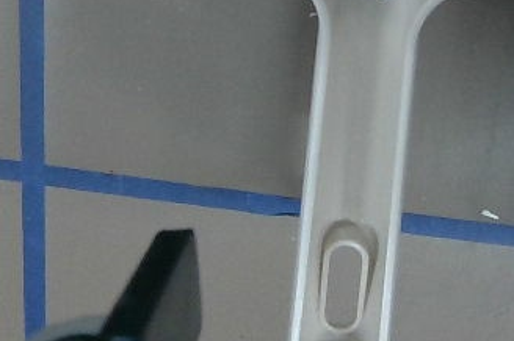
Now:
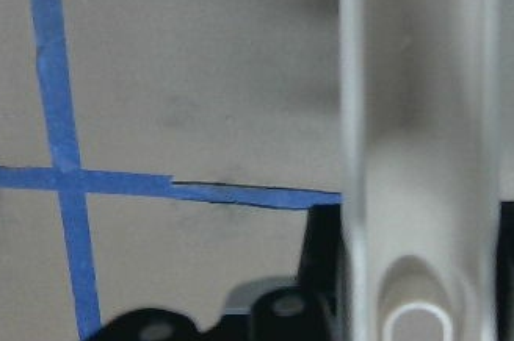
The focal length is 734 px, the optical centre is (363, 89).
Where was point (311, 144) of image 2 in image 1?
out of view
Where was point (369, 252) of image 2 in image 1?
out of view
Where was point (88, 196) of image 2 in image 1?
out of view
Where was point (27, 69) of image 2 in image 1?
out of view
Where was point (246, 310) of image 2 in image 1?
on the gripper
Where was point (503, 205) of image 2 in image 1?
out of view
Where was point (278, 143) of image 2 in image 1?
out of view
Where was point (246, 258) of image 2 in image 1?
out of view
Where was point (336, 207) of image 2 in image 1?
on the gripper
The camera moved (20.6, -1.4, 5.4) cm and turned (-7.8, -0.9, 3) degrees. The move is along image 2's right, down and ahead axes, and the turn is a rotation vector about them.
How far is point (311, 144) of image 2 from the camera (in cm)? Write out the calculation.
Same point in image 1: out of view, so can't triangulate
Depth by eye ~ 25.3 cm
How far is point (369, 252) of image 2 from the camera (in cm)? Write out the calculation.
Same point in image 1: out of view, so can't triangulate
Depth by eye ~ 15.4 cm
